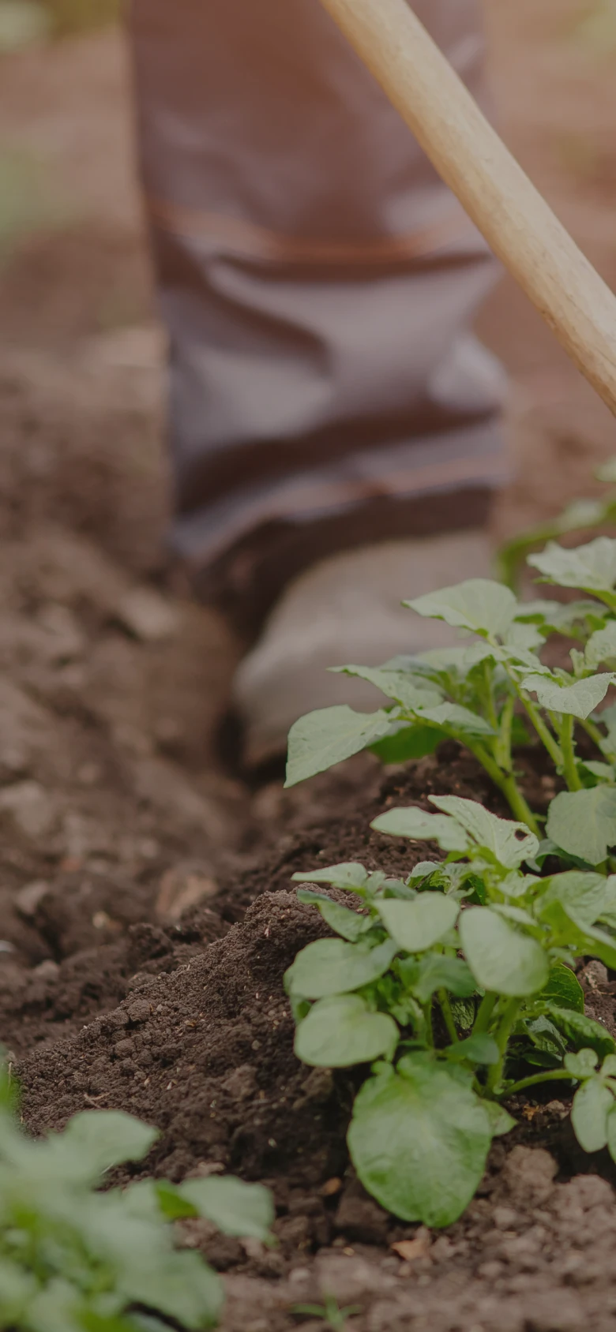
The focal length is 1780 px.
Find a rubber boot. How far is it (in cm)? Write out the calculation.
Position in the image: (346, 631)
Opposite edges: (242, 716), (484, 530)
Size in pixels = sqrt((484 - 242)**2 + (716 - 530)**2) = 305 px
Real size ~ 14.0 cm
Distance from the camera = focal length * real size / size in pixels = 1780 * 14.0 / 305 = 81.7 cm
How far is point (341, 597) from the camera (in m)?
0.836
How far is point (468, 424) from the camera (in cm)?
87.3
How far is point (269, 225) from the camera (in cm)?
82.7
